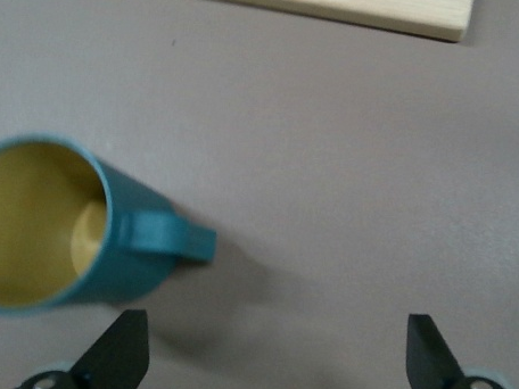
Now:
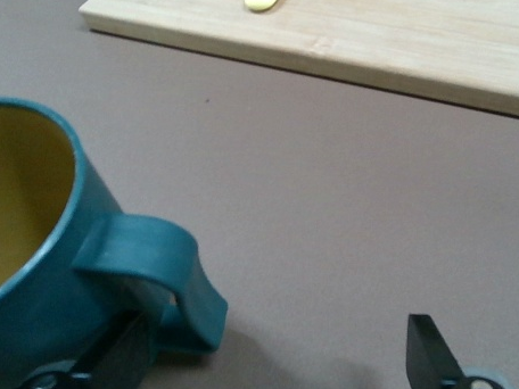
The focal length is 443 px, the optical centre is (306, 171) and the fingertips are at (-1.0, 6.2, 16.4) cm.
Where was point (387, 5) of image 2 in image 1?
out of view
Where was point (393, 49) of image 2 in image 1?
out of view
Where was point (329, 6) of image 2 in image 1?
out of view
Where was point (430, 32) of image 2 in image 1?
out of view
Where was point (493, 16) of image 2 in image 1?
out of view
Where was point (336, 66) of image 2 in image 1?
[277, 1]
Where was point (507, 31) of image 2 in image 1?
out of view
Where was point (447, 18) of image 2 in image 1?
out of view
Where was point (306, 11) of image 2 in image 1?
out of view
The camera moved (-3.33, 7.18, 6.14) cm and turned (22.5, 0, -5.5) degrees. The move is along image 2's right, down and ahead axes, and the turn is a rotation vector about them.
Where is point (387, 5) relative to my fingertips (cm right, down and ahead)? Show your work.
In image 1: out of view, so can't triangulate
Depth ≈ 30.3 cm
Right of the camera = (x - centre x) × depth / focal length = (387 - 306) × 30.3 / 443 = 5.5 cm
Down from the camera = (y - centre y) × depth / focal length = (5 - 171) × 30.3 / 443 = -11.4 cm
From the fingertips = (right, down, depth) - fingertips = (5.5, -11.4, 30.3) - (-1.0, 6.2, 16.4) = (6.5, -17.6, 13.9) cm
Would the fingertips close on that exact spot? no
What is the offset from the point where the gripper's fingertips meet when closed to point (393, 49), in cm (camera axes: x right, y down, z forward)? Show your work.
In image 1: out of view, so can't triangulate
Depth ≈ 27.4 cm
Right of the camera = (x - centre x) × depth / focal length = (393 - 306) × 27.4 / 443 = 5.4 cm
Down from the camera = (y - centre y) × depth / focal length = (49 - 171) × 27.4 / 443 = -7.5 cm
From the fingertips = (right, down, depth) - fingertips = (5.4, -7.5, 27.4) - (-1.0, 6.2, 16.4) = (6.4, -13.7, 11.0) cm
Would the fingertips close on that exact spot? no
